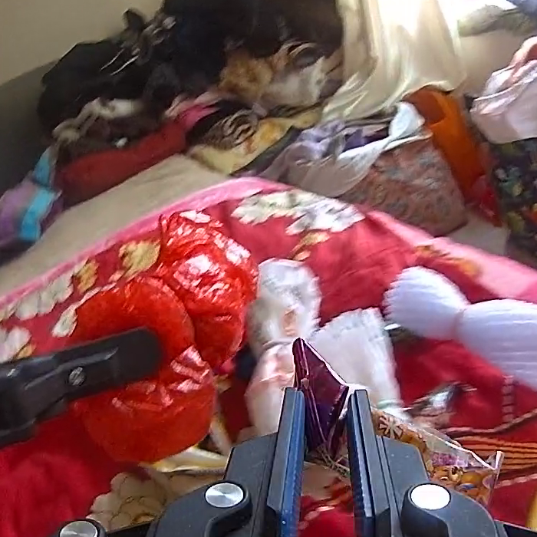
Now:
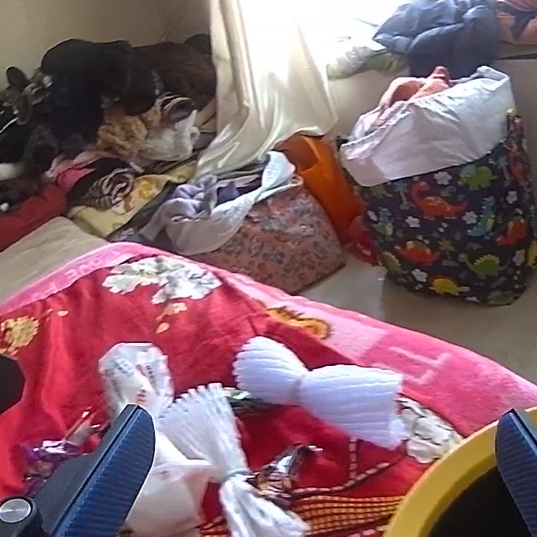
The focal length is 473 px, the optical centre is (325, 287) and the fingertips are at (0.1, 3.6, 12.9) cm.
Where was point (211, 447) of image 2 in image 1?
[364, 376]
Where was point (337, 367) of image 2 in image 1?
[502, 302]
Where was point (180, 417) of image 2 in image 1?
[330, 342]
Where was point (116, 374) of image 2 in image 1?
[262, 292]
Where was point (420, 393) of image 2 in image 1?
out of view
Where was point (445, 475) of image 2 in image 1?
out of view
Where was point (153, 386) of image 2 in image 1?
[302, 307]
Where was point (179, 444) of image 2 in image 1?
[330, 370]
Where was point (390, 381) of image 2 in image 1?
out of view
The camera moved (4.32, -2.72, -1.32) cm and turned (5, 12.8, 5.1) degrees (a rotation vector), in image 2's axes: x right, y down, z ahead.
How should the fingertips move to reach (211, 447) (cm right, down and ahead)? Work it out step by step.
In image 1: (364, 376)
Lens distortion: too large to triangulate
Depth by eye ≈ 30.9 cm
Right of the camera ≈ -8.0 cm
Down from the camera ≈ 11.1 cm
From the fingertips = (right, down, depth) - fingertips = (-8.0, 11.1, 30.9) - (0.1, 3.6, 12.9) = (-8.1, 7.5, 18.0) cm
Would closing now pinch that exact spot? no
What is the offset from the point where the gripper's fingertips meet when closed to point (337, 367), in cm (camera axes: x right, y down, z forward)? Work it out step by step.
In image 1: (502, 302)
Lens distortion: too large to triangulate
Depth by eye ≈ 32.9 cm
Right of the camera = (x - centre x) * depth / focal length = (337 - 325) * 32.9 / 473 = 0.8 cm
Down from the camera = (y - centre y) * depth / focal length = (367 - 287) * 32.9 / 473 = 5.6 cm
From the fingertips = (right, down, depth) - fingertips = (0.8, 5.6, 32.9) - (0.1, 3.6, 12.9) = (0.7, 2.0, 20.0) cm
Would closing now pinch that exact spot? no
